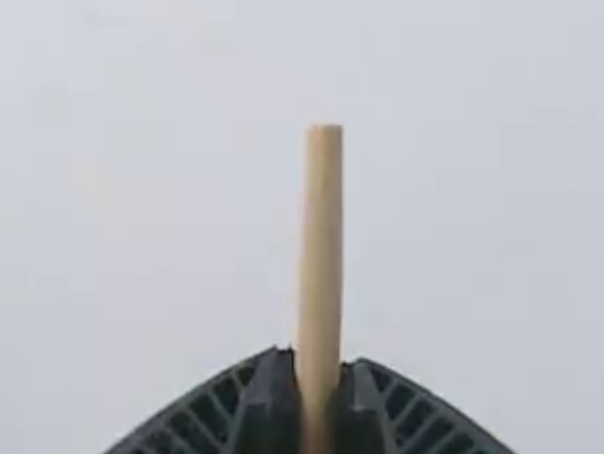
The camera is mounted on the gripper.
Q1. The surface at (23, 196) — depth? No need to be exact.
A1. Looks like 45 cm.

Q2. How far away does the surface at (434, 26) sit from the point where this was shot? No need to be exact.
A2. Estimated at 36 cm.

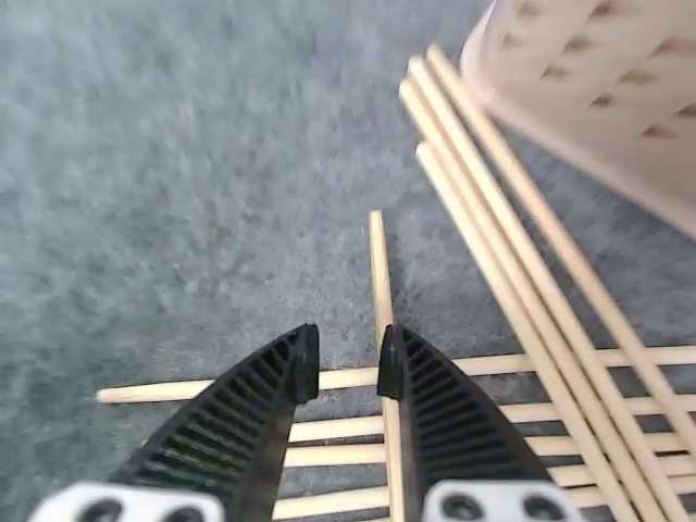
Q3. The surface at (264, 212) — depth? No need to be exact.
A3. Looks like 18 cm.

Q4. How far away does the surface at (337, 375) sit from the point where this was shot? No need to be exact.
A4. Estimated at 17 cm.

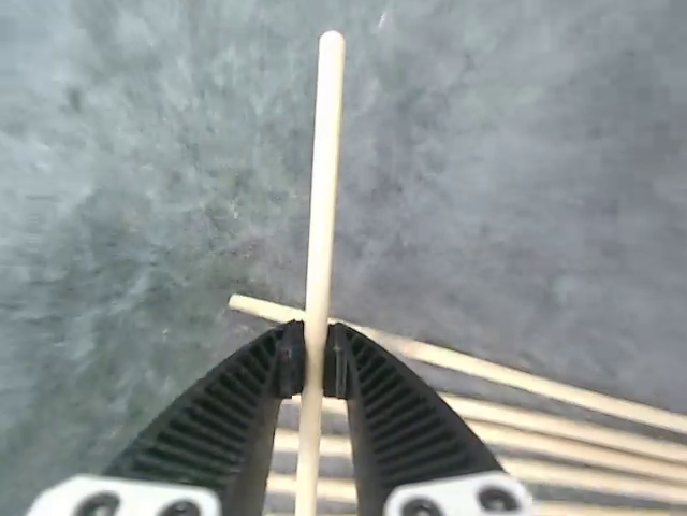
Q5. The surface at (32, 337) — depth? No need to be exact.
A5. Looks like 17 cm.

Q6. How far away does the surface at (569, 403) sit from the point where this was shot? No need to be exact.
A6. Estimated at 18 cm.

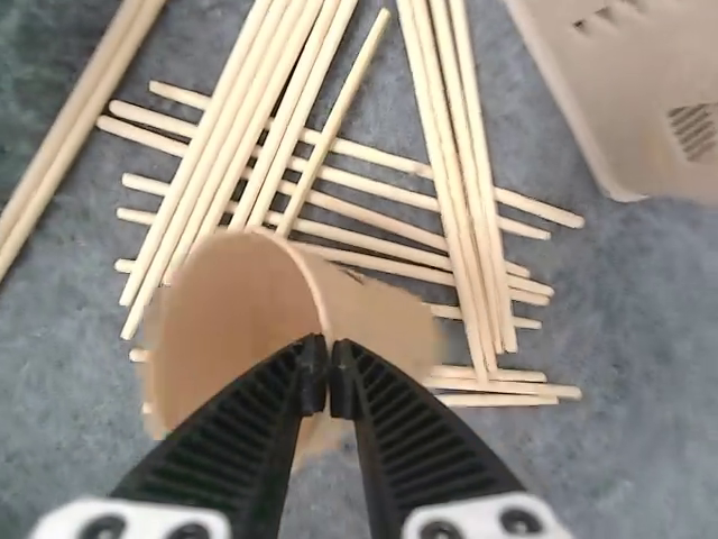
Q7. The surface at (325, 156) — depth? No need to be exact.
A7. Looks like 23 cm.

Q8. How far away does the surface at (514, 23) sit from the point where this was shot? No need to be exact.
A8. Estimated at 22 cm.

